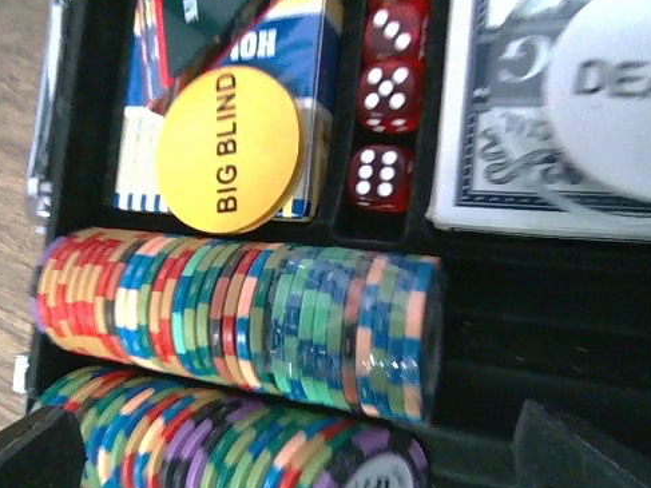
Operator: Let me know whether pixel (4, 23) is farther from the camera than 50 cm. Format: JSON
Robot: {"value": false}
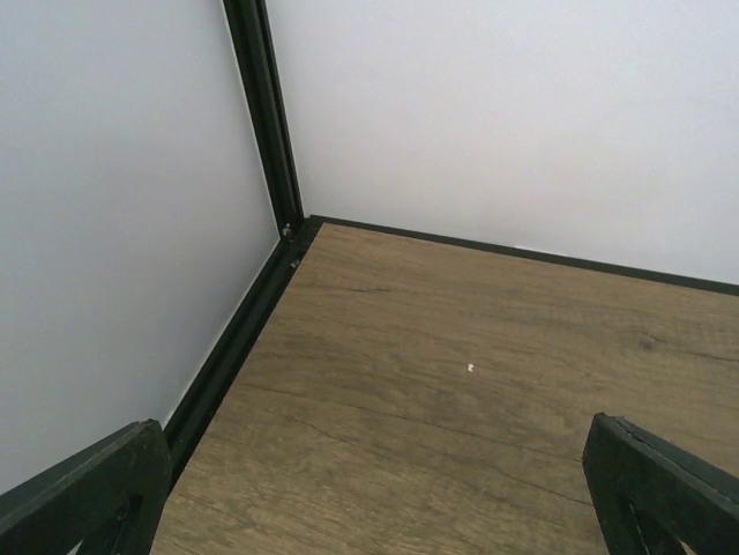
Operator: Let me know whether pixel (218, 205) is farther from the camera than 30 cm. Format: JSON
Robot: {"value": true}
